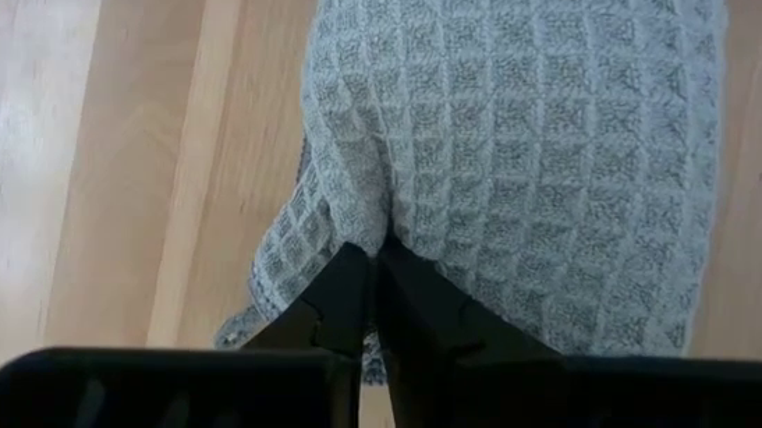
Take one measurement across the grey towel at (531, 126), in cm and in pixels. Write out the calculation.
Actual span ≈ 8.5 cm
Opposite edges: (302, 101), (717, 147)
Span in the image = √((717 − 302)² + (147 − 101)²) = 418 px
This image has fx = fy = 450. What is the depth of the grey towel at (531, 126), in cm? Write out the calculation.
Distance = focal length × actual span / span in the image = 450 × 8.5 / 418 = 9.2 cm
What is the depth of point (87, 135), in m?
0.158
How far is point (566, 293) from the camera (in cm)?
9.3
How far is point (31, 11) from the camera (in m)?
0.171
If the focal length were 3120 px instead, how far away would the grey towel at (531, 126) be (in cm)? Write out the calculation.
Distance = focal length × actual span / span in the image = 3120 × 8.5 / 418 = 63.4 cm
